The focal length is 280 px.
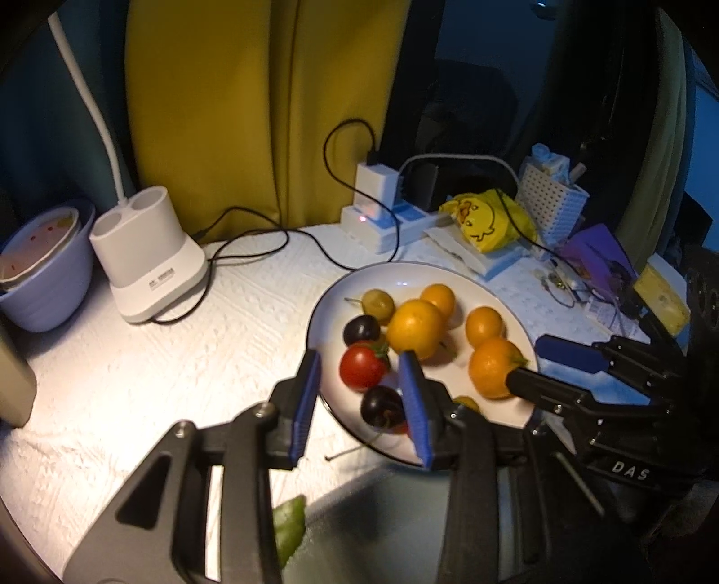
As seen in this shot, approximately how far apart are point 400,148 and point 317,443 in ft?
1.22

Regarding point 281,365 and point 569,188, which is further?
point 569,188

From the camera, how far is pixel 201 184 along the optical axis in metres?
0.23

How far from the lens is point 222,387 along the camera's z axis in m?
0.16

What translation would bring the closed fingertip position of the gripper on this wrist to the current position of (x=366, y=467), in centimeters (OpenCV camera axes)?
(0.6, 7.2, 1.0)

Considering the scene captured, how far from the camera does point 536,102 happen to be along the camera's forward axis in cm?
42.0

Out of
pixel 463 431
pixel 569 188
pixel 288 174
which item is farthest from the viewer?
pixel 569 188

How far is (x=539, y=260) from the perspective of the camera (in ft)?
1.13

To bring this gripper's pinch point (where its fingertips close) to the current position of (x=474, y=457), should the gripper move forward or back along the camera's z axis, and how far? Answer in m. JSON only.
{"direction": "back", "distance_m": 0.074}

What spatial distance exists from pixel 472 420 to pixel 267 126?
263 millimetres

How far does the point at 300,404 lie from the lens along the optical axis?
8.5 cm

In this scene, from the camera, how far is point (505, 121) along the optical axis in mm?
436

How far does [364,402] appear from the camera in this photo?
0.15 metres

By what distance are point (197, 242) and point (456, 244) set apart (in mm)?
297

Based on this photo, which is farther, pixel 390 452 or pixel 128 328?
pixel 128 328

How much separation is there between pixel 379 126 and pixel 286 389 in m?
0.27

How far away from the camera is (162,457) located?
0.175 feet

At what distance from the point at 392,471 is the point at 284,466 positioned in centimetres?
10.2

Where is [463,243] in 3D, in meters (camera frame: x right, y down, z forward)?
(0.125, -0.056, 0.308)

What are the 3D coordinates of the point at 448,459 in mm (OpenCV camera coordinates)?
(25, 47, 63)

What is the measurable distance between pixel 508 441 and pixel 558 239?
43.9 cm

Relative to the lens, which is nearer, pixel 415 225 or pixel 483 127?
pixel 415 225

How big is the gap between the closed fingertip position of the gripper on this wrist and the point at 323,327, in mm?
64

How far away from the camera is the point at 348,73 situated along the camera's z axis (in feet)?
0.66

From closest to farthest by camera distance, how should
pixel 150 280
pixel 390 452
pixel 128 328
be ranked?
1. pixel 390 452
2. pixel 128 328
3. pixel 150 280

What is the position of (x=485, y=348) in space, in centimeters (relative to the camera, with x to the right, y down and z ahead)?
(9.1, 4.1, 17.8)

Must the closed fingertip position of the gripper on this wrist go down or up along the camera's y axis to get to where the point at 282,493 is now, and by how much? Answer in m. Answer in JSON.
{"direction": "down", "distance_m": 0.081}
